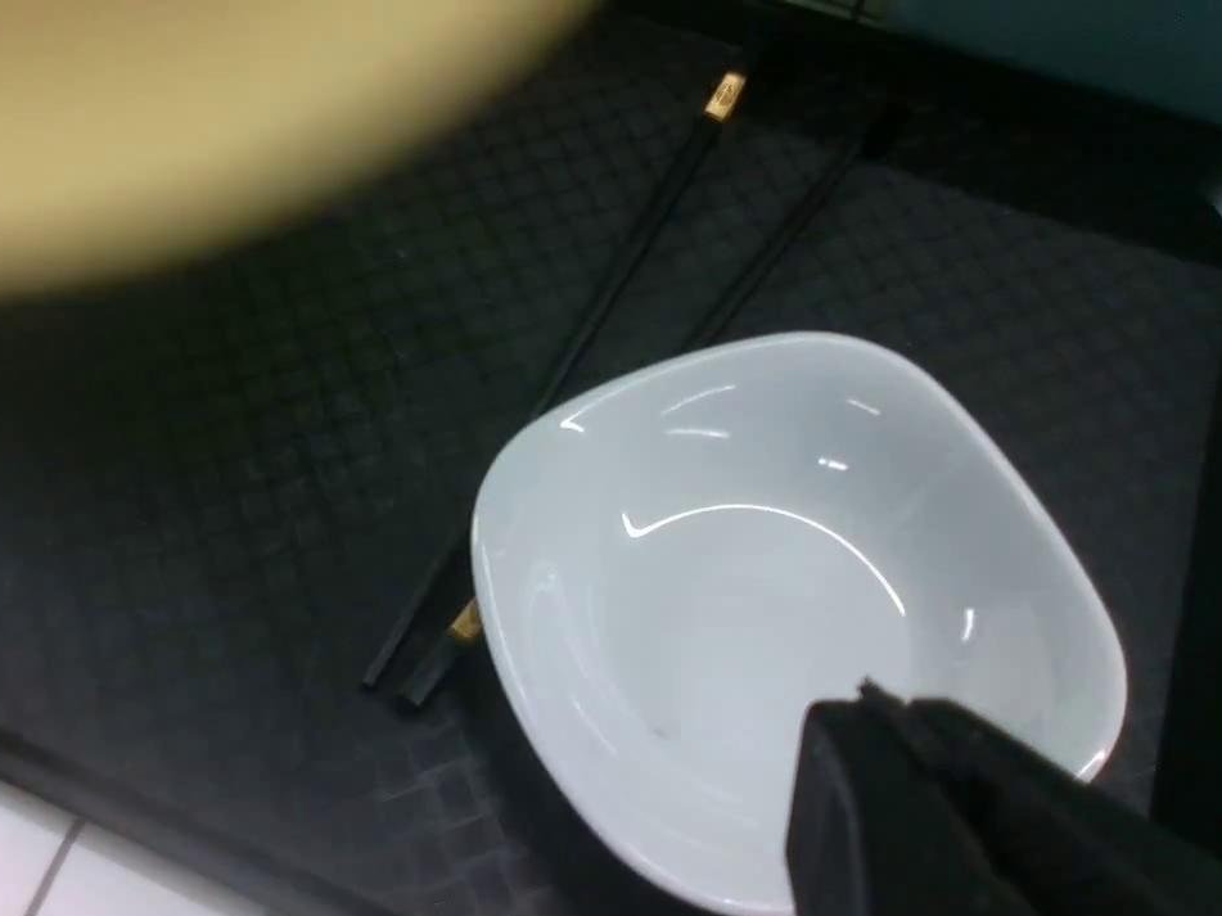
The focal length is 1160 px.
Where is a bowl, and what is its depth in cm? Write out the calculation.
Position in the image: (769, 535)
Edges: (525, 732), (1032, 494)
Size in the image = √((1032 - 525)² + (732 - 494)²) = 560 px
True size ≈ 13.1 cm
Depth = focal length × true size / size in the image = 1160 × 13.1 / 560 = 27.1 cm
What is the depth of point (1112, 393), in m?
0.326
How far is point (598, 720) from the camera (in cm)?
26.2
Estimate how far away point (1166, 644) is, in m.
0.292
